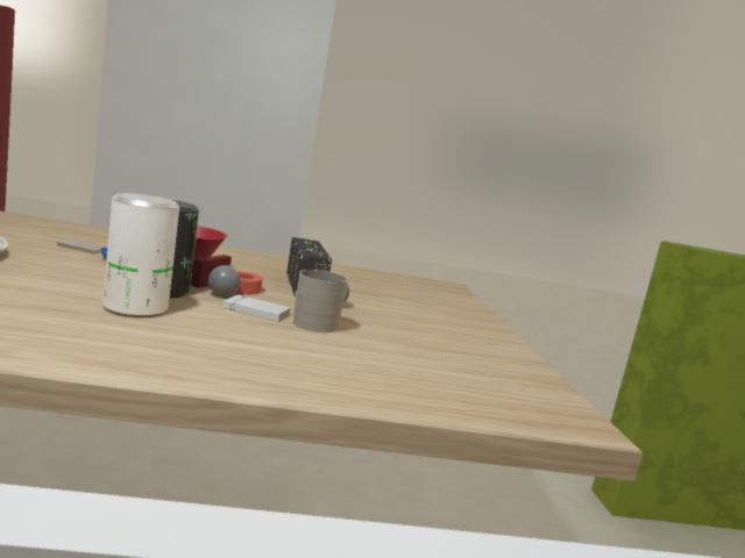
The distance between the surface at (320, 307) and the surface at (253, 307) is 0.085 m.
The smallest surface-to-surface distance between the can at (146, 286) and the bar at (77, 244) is 0.226 m.
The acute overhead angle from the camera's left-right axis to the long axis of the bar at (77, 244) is 11 degrees.
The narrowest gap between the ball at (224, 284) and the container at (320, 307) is 0.090 m.
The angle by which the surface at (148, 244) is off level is 90 degrees.
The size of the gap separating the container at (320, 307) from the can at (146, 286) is 0.139 m.
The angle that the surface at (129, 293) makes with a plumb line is 0 degrees.
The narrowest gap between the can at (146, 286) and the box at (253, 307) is 0.067 m.
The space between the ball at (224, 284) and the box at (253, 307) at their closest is 0.010 m.
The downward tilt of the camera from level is 12 degrees.
